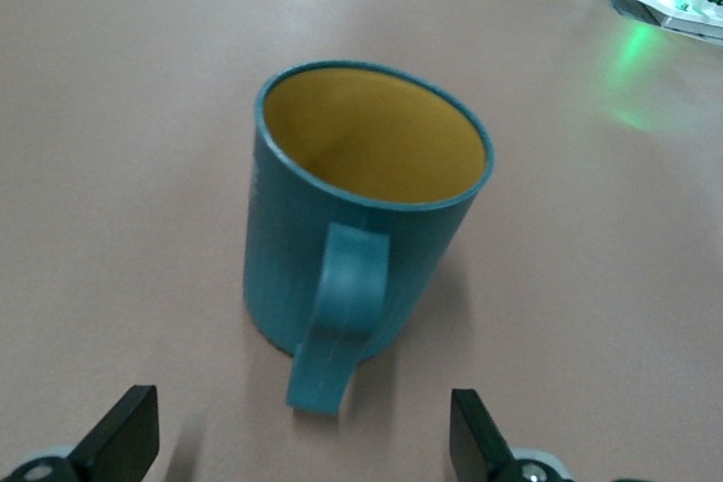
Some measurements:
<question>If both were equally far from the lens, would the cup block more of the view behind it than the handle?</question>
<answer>yes</answer>
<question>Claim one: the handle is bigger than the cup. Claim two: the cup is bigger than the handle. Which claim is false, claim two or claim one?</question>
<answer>claim one</answer>
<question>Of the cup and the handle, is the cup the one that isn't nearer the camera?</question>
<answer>yes</answer>
